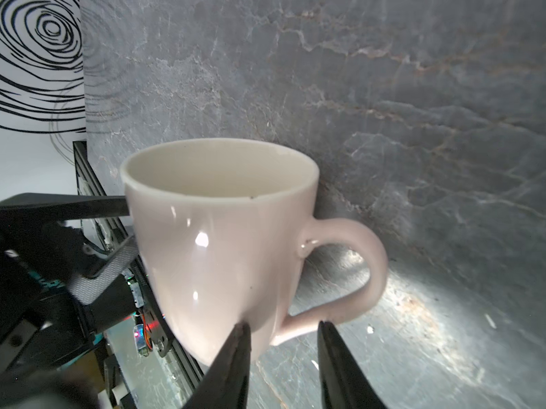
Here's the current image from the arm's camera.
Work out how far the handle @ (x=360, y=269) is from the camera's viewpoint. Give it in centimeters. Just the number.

11.8

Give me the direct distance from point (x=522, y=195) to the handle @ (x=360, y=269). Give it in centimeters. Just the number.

6.9

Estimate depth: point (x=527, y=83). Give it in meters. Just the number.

0.068

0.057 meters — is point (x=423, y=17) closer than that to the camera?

No.

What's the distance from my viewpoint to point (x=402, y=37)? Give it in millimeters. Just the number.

87

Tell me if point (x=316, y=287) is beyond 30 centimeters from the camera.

No.

